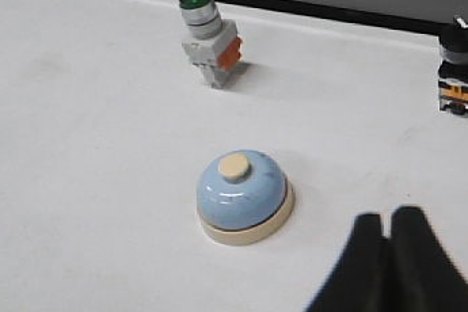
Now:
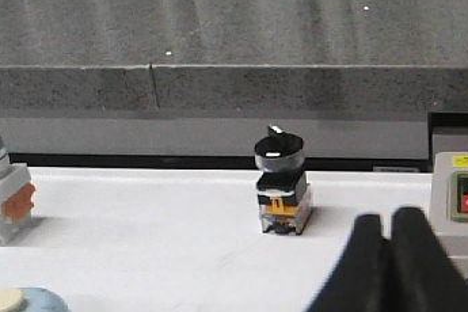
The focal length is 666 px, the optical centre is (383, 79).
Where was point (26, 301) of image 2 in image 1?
[251, 167]
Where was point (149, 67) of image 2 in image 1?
out of view
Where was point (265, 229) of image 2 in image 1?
[442, 107]
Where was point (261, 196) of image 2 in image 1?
[441, 82]
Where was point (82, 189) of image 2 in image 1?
[277, 36]
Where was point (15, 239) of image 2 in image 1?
[227, 83]
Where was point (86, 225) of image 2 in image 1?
[284, 78]
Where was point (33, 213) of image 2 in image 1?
[240, 60]
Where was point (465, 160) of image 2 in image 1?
out of view
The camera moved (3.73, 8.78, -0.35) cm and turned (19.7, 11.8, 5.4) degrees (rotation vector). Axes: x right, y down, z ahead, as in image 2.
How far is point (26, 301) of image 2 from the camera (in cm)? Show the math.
In image 1: (251, 167)
Lens distortion: small
Without the rotation = (251, 167) rotated by (-19.7, -11.8, -5.4) degrees = (95, 461)
Shift in y = 461 - 301 = 160 px
Pixels from centre = 461 - 79 = 382 px
Depth = (focal length × move down - pixels from centre × move ahead) / shift = (666 × 8.78 - 382 × (-0.35)) / 160 = (5847.48 - (-133.7)) / 160 = 5981.18 / 160 = 37.4 cm
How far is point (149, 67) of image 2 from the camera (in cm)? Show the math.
In image 1: out of view, so can't triangulate
Depth ≈ 53.9 cm
